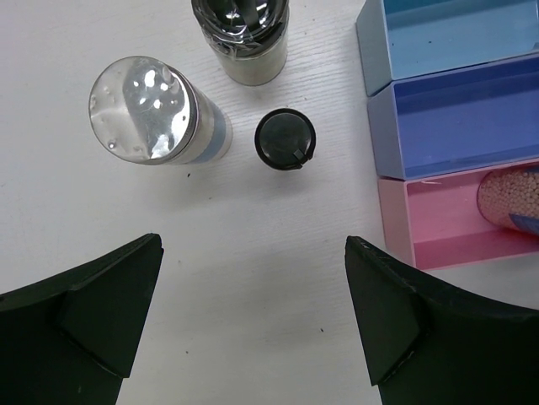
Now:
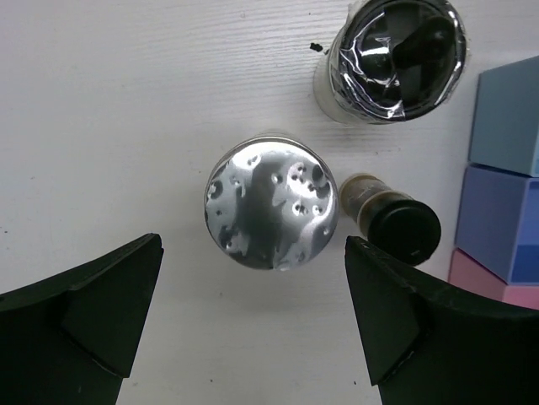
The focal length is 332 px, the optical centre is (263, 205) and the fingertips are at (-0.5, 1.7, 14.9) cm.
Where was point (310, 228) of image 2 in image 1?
[170, 116]
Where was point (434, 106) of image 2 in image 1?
[274, 26]
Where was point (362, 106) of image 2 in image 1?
[220, 38]
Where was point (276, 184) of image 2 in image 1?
[138, 87]
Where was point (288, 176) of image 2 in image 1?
[145, 80]
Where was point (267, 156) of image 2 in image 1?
[128, 68]
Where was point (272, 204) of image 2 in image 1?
[139, 103]
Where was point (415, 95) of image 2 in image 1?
[256, 20]
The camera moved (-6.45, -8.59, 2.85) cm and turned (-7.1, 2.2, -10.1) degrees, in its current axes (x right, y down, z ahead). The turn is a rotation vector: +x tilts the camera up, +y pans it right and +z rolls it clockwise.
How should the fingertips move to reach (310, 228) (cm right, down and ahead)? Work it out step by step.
Same point in image 1: (170, 116)
Lens distortion: small
Without the rotation = (170, 116) rotated by (7.1, -2.2, 10.1) degrees = (173, 52)
Disparity in y = 52 - 228 = -176 px
Pixels from centre = 52 - 205 = -153 px
Depth = (focal length × move down - pixels from centre × move ahead) / disparity = (332 × (-8.59) - (-153) × 2.85) / (-176) = (-2851.88 - (-436.05)) / (-176) = -2415.83 / (-176) = 13.7 cm
Right of the camera = (x - centre x) × depth / focal length = (310 - 263) × 13.7 / 332 = 1.9 cm
Down from the camera = (y - centre y) × depth / focal length = (228 - 205) × 13.7 / 332 = 0.9 cm
From the fingertips = (right, down, depth) - fingertips = (1.9, 0.9, 13.7) - (-0.5, 1.7, 14.9) = (2.4, -0.8, -1.2) cm
Between the fingers? maybe
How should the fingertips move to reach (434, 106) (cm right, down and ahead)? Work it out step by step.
Same point in image 1: (274, 26)
Lens distortion: small
Without the rotation = (274, 26) rotated by (7.1, -2.2, 10.1) degrees = (299, -26)
Disparity in x = 299 - 434 = -135 px
Pixels from centre = 299 - 263 = 36 px
Depth = (focal length × move right - pixels from centre × move ahead) / disparity = (332 × (-6.45) - 36 × 2.85) / (-135) = (-2141.4 - 102.6) / (-135) = -2244 / (-135) = 16.6 cm
Right of the camera ≈ 8.7 cm
Down from the camera ≈ -5.0 cm
From the fingertips = (right, down, depth) - fingertips = (8.7, -5.0, 16.6) - (-0.5, 1.7, 14.9) = (9.2, -6.7, 1.7) cm
Between the fingers? no
